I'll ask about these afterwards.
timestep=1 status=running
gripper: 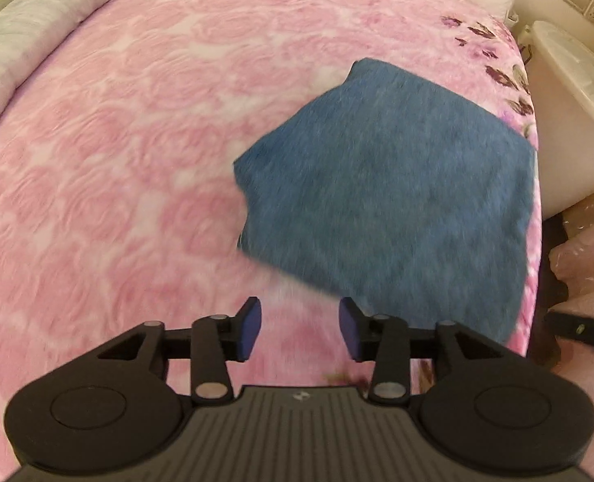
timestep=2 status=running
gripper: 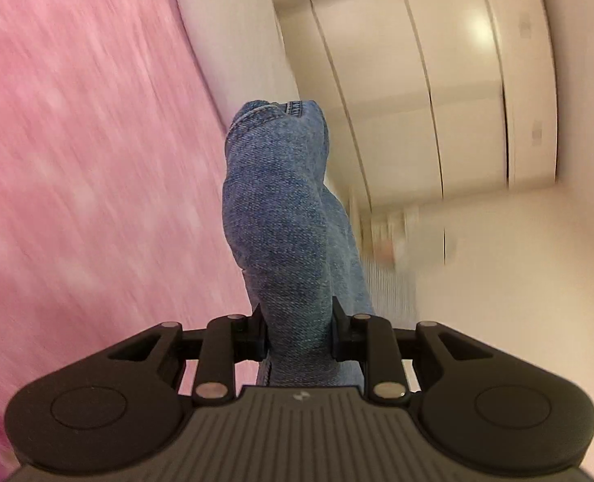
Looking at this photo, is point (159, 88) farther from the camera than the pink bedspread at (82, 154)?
Yes
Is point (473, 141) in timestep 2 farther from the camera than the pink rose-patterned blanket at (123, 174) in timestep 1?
Yes
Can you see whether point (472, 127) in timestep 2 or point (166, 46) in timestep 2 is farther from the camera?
Point (472, 127) in timestep 2
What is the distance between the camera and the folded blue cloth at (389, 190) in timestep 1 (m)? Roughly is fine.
About 0.24 m
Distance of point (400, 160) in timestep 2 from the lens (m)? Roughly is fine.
About 2.22 m
